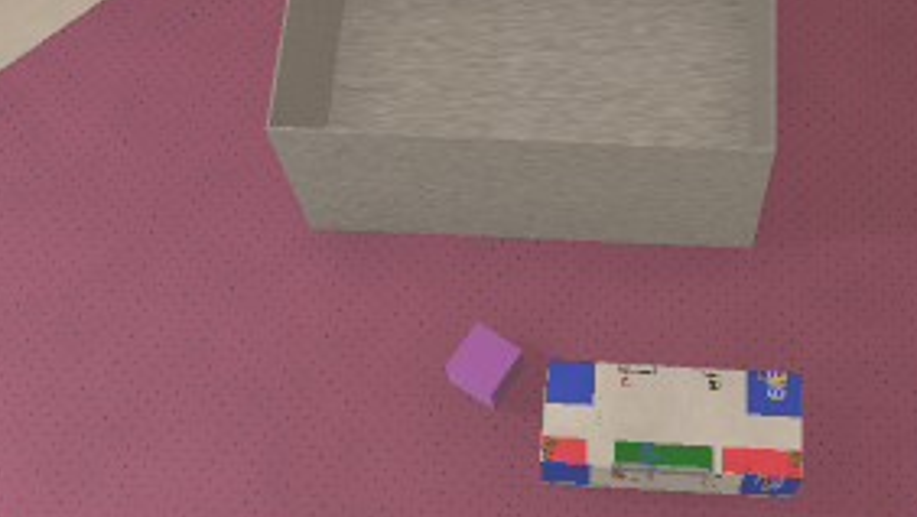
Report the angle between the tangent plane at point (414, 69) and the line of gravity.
Around 90 deg
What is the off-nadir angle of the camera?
Around 22 deg
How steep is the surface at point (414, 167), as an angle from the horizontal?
Around 90 deg
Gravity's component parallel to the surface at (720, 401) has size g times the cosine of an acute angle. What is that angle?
Around 90 deg
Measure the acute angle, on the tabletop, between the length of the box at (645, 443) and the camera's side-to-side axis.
Around 6 deg
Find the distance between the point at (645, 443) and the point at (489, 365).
Around 5 inches
